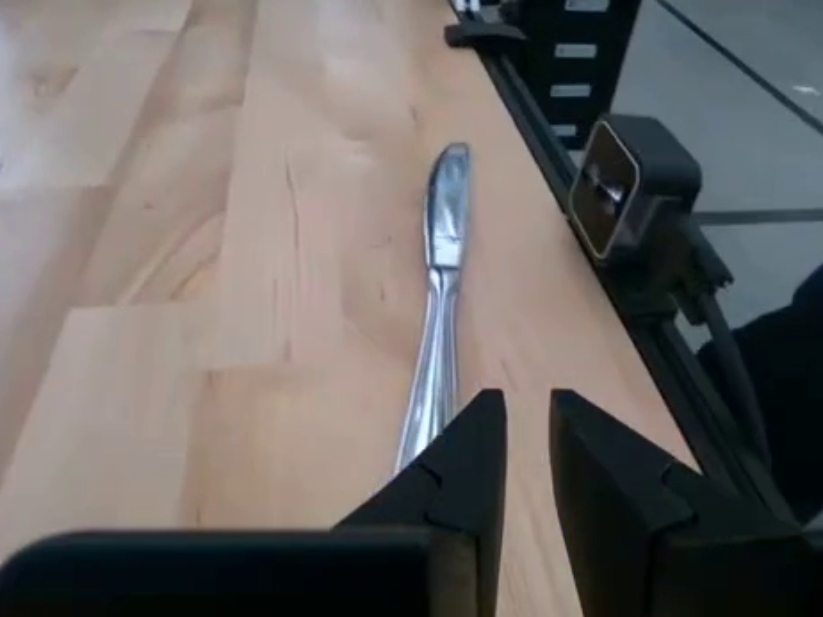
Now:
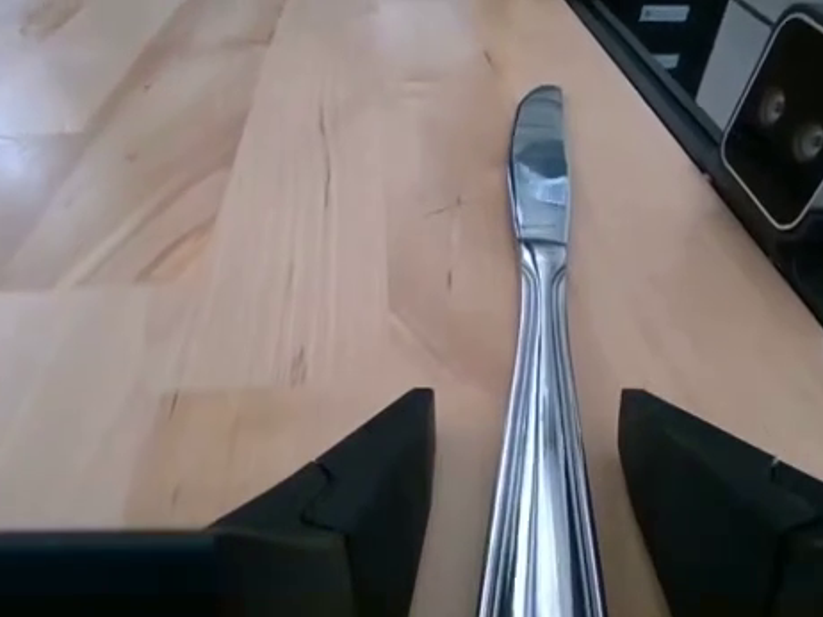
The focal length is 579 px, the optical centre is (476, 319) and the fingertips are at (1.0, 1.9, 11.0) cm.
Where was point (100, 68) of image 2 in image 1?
[107, 129]
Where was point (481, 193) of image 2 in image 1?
[406, 229]
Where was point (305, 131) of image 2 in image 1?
[277, 183]
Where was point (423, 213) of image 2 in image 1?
[364, 247]
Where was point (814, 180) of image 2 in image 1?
[611, 229]
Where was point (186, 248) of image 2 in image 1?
[201, 274]
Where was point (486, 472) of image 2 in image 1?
[398, 421]
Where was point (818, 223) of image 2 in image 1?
[617, 256]
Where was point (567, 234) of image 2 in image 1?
[460, 261]
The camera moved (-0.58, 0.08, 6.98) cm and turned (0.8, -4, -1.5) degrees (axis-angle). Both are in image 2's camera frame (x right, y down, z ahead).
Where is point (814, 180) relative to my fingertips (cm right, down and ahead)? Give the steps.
Same point in image 1: (611, 229)
Lens distortion: small
With the camera's turn undone = (611, 229) rotated by (-0.8, 4, 1.5) degrees = (656, 240)
Disparity in x = 656 - 814 = -158 px
Pixels from centre = 656 - 476 = 180 px
Depth = (focal length * move right - pixels from centre * move ahead) / disparity = (579 * (-0.58) - 180 * 6.98) / (-158) = (-335.82 - 1256.4) / (-158) = -1592.22 / (-158) = 10.1 cm
Right of the camera = (x - centre x) * depth / focal length = (814 - 476) * 10.1 / 579 = 5.9 cm
Down from the camera = (y - centre y) * depth / focal length = (180 - 319) * 10.1 / 579 = -2.4 cm
From the fingertips = (right, down, depth) - fingertips = (5.9, -2.4, 10.1) - (1.0, 1.9, 11.0) = (4.9, -4.3, -0.9) cm
Would closing now pinch that exact spot? no
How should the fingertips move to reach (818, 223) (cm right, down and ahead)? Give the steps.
Same point in image 1: (617, 256)
Lens distortion: small
With the camera's turn undone = (617, 256) rotated by (-0.8, 4, 1.5) degrees = (662, 267)
Disparity in x = 662 - 818 = -156 px
Pixels from centre = 662 - 476 = 186 px
Depth = (focal length * move right - pixels from centre * move ahead) / disparity = (579 * (-0.58) - 186 * 6.98) / (-156) = (-335.82 - 1298.28) / (-156) = -1634.1 / (-156) = 10.5 cm
Right of the camera = (x - centre x) * depth / focal length = (818 - 476) * 10.5 / 579 = 6.2 cm
Down from the camera = (y - centre y) * depth / focal length = (223 - 319) * 10.5 / 579 = -1.7 cm
From the fingertips = (right, down, depth) - fingertips = (6.2, -1.7, 10.5) - (1.0, 1.9, 11.0) = (5.2, -3.6, -0.5) cm
Would closing now pinch that exact spot? no
